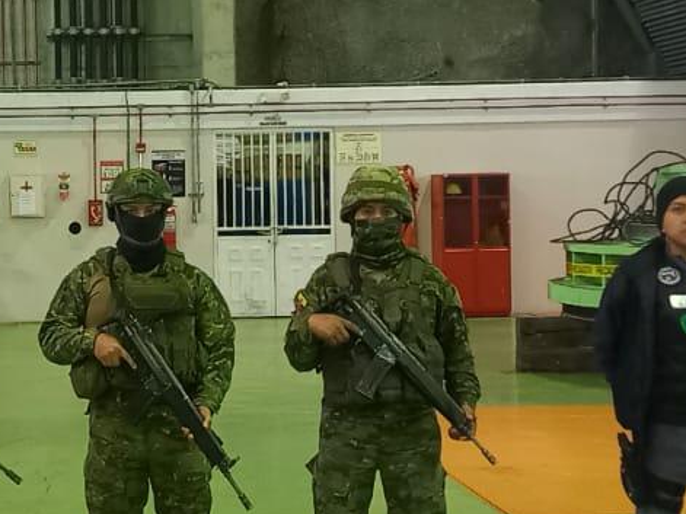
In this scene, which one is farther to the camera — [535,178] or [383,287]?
[535,178]

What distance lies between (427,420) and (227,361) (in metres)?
0.75

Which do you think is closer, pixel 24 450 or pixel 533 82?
pixel 24 450

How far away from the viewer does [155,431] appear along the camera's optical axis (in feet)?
12.9

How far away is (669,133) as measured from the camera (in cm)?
1580

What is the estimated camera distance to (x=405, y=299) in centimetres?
429

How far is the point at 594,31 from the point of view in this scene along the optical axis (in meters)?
18.6

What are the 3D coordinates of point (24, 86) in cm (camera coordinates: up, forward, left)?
(241, 1589, 444)

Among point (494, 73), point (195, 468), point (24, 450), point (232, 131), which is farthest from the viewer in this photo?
point (494, 73)

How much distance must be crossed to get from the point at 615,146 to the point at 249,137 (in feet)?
14.9

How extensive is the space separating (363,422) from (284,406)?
5209 millimetres

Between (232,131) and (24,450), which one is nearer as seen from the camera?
(24,450)

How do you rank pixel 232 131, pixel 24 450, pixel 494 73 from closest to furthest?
pixel 24 450 < pixel 232 131 < pixel 494 73

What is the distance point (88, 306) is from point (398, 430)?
117 centimetres

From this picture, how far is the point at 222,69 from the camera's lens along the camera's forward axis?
1595 centimetres

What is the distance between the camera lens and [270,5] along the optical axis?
1792 centimetres

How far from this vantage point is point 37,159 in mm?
13775

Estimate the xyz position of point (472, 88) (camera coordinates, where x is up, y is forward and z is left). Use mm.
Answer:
(2082, 15080, -1495)

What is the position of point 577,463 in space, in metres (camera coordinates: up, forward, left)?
(-1.27, 7.88, -1.38)

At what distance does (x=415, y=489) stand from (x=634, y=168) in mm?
12049

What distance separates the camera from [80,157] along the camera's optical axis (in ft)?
45.7

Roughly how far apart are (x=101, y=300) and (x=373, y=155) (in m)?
11.1

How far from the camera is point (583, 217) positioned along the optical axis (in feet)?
51.6
